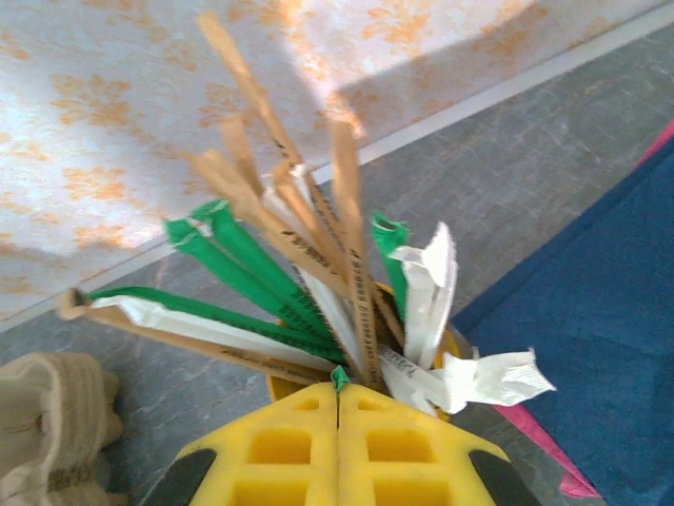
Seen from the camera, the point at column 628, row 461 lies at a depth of 0.199m.
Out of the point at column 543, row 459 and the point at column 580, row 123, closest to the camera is the point at column 543, row 459.
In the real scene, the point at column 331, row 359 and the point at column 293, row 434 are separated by 0.199m, point to point.
